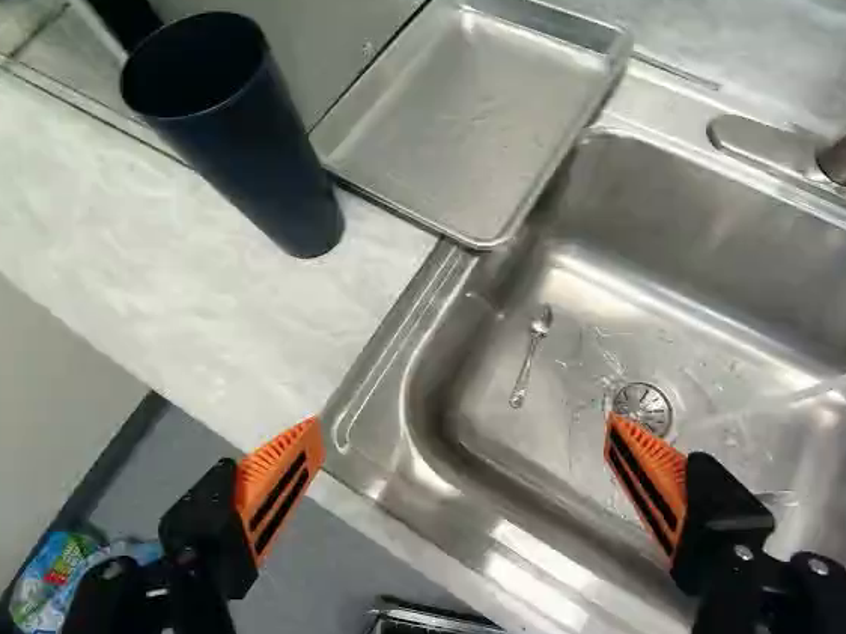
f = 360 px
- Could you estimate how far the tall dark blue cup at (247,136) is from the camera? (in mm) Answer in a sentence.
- The distance between the lens and the tall dark blue cup at (247,136) is 207 millimeters.
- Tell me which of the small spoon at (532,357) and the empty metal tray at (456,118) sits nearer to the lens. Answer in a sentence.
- Looking at the small spoon at (532,357) and the empty metal tray at (456,118), the camera sits closer to the empty metal tray.
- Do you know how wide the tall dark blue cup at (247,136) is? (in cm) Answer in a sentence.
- To fit around the tall dark blue cup at (247,136), the fingers should spread 7.7 centimeters.
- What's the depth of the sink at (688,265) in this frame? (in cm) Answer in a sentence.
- From where the picture was taken, the sink at (688,265) is about 45.8 centimeters away.
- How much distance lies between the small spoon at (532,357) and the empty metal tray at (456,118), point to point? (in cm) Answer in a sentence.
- As the crow flies, the small spoon at (532,357) to the empty metal tray at (456,118) is 31.2 centimeters.
